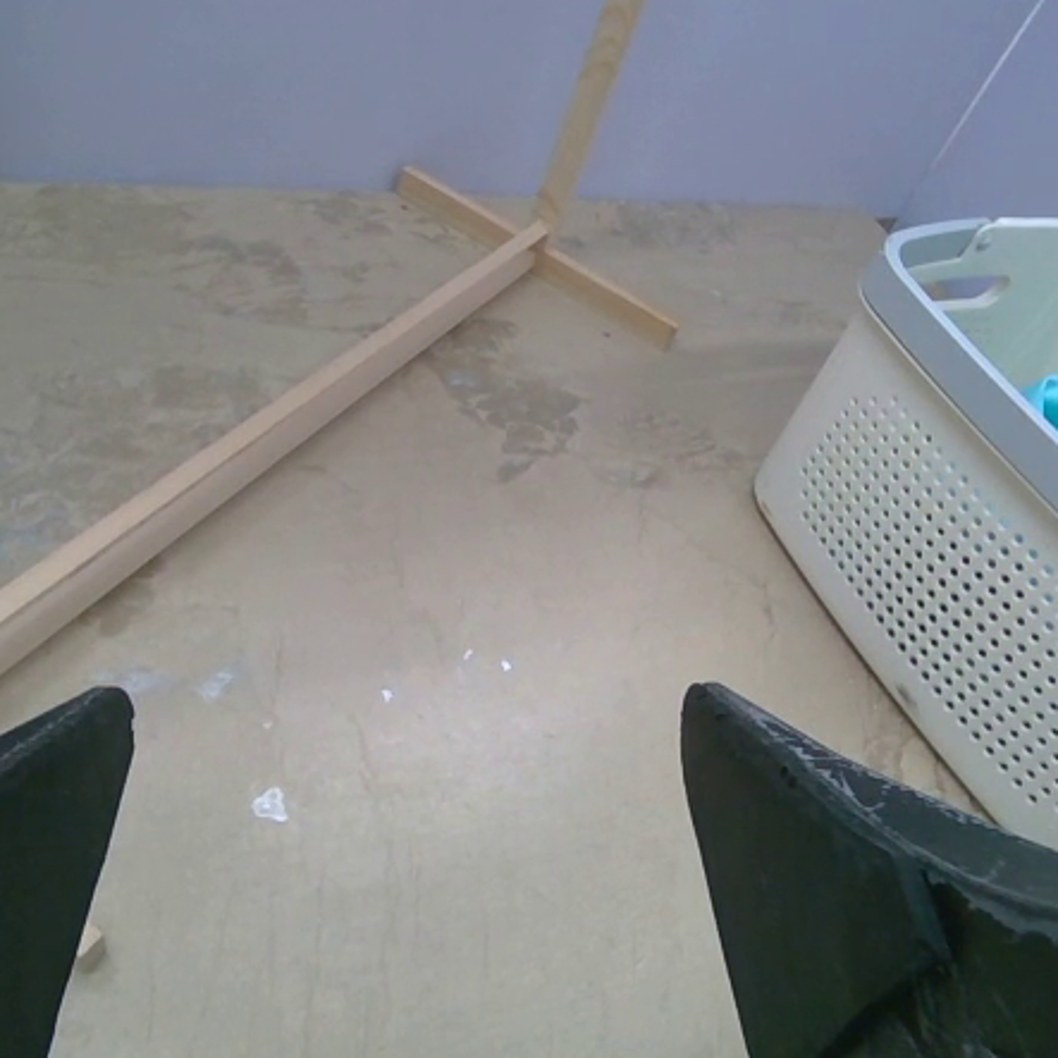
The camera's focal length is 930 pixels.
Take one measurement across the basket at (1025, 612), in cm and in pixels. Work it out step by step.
Actual span ≈ 35.2 cm
Opposite edges: (982, 220), (982, 803)
Apparent span = 803 - 220 = 583 px
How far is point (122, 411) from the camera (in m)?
0.566
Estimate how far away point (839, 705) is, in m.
0.555
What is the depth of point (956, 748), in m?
0.527
